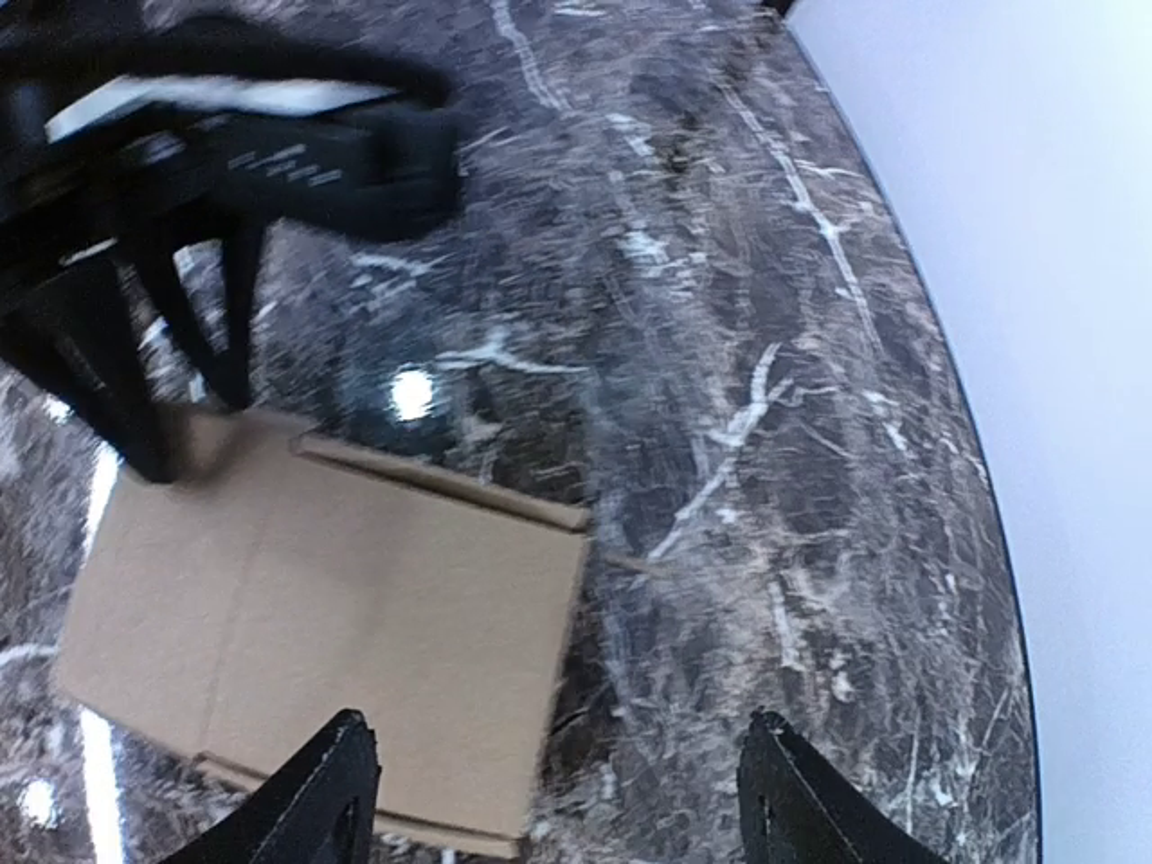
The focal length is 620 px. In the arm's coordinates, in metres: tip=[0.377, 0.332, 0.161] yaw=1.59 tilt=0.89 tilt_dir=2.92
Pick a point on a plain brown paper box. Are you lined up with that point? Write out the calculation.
Plain brown paper box: at (314, 576)
Where the gripper would land if lowered vertically: (481, 717)
Gap right in the image ≈ -0.053 m
Gap up in the image ≈ 0.040 m
Image right, in the arm's axes = (cos(yaw), sin(yaw)) = (cos(1.59), sin(1.59)) = (-0.019, 1.000)
Image up, in the arm's axes = (-sin(yaw), cos(yaw)) = (-1.000, -0.019)
Move = gap right · image right + gap up · image up = -0.053 · (-0.019, 1.000) + 0.040 · (-1.000, -0.019) = (-0.039, -0.054) m
New position = tip + move = (0.377, 0.332) + (-0.039, -0.054) = (0.338, 0.278) m
Length of the move = √((-0.039)² + (-0.054)²) = 0.067 m
Lined up (within 0.02 m)? 0.067 ≥ 0.02, so no
